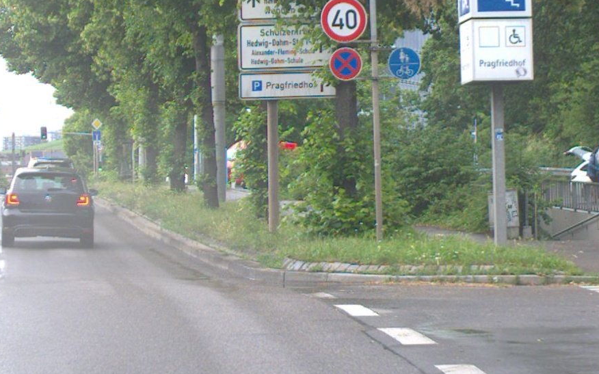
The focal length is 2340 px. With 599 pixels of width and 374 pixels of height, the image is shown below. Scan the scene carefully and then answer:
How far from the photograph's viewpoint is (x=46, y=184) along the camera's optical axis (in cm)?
4085

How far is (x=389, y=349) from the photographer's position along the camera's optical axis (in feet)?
54.7

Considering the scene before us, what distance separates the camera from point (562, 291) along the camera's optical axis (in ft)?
75.7

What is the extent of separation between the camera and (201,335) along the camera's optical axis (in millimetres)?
17549

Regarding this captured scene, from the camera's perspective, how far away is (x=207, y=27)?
54.6 metres

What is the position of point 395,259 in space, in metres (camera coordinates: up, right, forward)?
(-0.82, 1.10, 26.78)

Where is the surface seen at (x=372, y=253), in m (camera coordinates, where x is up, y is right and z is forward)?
(-0.77, 0.84, 27.24)

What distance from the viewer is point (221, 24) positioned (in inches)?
2131

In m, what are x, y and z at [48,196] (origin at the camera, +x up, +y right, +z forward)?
(-0.16, -4.37, 40.67)

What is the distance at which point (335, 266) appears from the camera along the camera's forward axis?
27.4m

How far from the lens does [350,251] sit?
2789 centimetres

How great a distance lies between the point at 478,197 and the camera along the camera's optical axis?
4813cm
